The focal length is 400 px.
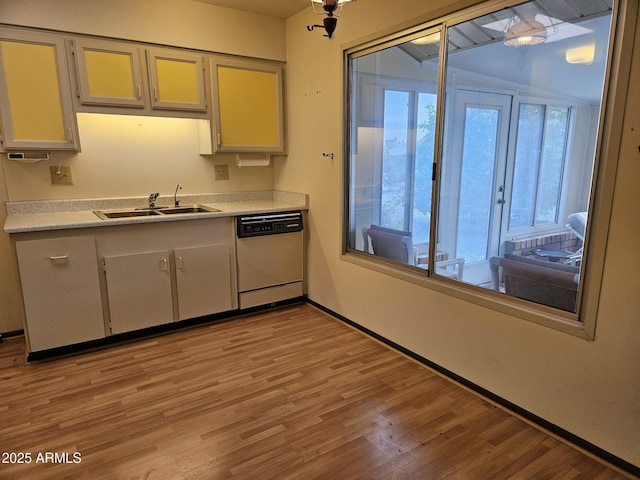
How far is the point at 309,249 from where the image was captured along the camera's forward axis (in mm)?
3699

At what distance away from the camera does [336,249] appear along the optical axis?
3.34 m

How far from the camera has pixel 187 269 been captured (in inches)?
123

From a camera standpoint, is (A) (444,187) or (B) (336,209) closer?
(A) (444,187)

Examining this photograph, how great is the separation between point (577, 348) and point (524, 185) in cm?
114

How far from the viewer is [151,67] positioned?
3.02 meters

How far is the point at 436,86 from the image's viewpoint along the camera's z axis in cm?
243

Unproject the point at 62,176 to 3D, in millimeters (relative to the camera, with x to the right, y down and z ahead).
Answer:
(-1961, -484, 3072)

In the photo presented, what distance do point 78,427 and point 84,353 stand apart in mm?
903

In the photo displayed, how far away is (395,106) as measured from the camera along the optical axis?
2857 millimetres

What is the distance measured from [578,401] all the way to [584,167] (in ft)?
3.55

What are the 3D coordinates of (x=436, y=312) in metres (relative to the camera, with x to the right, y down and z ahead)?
(0.72, 0.45, 2.50)

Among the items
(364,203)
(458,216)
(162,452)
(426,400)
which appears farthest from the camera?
(364,203)

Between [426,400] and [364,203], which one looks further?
[364,203]

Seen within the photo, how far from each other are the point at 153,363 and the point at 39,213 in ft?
4.76

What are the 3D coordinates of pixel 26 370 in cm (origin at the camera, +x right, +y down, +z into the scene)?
(-187, 83, 257)

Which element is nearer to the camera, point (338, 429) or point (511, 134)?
point (338, 429)

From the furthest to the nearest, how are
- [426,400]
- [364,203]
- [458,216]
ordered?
[364,203] → [458,216] → [426,400]

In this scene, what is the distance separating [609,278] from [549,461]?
2.79 ft

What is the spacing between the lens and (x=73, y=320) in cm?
273

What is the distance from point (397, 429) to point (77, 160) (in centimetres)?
296

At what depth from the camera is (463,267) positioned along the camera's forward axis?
255 centimetres

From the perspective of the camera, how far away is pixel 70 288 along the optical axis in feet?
8.81
